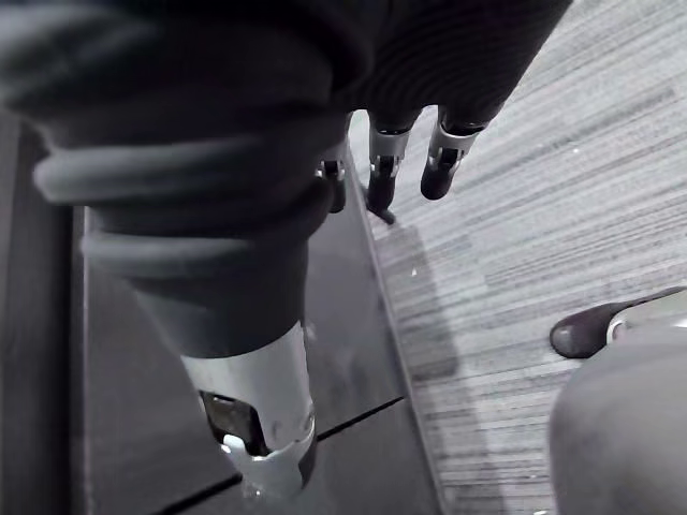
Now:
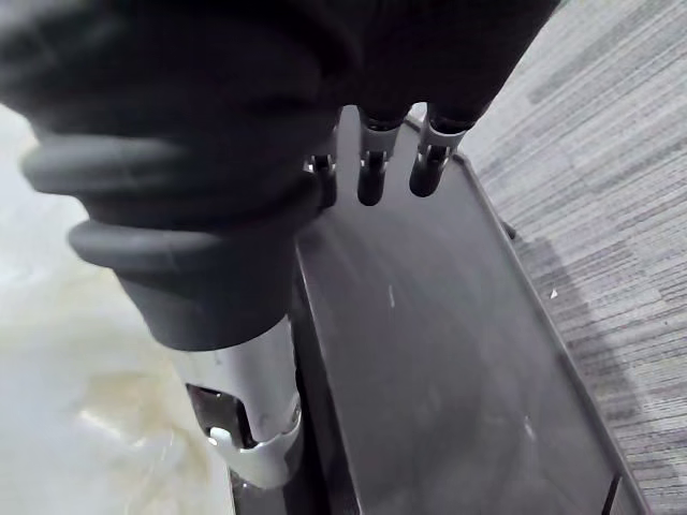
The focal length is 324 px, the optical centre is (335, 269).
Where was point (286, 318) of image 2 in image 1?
on the gripper
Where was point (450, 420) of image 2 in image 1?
hidden
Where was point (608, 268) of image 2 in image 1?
[454, 255]
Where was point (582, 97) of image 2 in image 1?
hidden
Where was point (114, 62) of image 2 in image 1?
on the gripper
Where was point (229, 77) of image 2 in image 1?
on the gripper
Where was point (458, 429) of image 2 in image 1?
hidden
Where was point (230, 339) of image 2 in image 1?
on the gripper
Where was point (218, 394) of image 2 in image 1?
on the gripper
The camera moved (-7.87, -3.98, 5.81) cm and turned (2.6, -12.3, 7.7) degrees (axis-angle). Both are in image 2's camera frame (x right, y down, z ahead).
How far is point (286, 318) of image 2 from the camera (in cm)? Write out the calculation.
Same point in image 1: it moves with the camera, so can't triangulate
Estimated depth: about 6.8 cm
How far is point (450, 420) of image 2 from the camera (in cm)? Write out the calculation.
Same point in image 1: hidden, so can't triangulate
Estimated depth: about 19.6 cm
